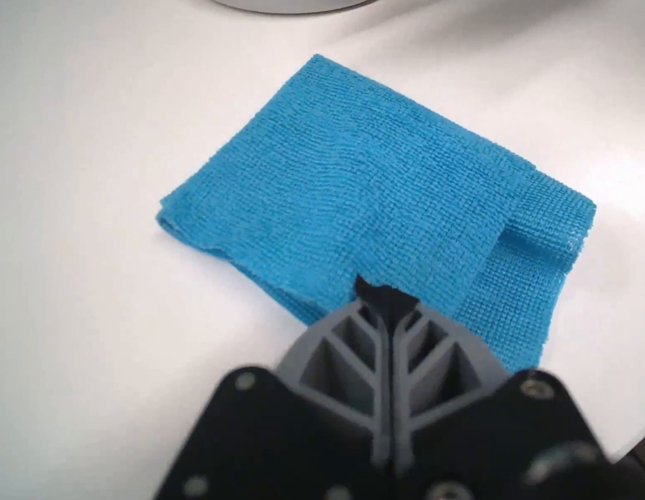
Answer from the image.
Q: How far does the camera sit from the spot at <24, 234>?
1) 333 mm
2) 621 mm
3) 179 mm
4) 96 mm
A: 3)
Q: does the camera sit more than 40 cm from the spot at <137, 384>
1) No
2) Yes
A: 1)
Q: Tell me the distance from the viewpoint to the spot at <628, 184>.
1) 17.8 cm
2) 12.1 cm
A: 1)
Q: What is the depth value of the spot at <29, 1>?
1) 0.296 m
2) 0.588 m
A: 1)
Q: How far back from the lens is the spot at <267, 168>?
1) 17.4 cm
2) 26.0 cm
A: 1)
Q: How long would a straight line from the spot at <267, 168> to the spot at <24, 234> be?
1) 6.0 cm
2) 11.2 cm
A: 2)
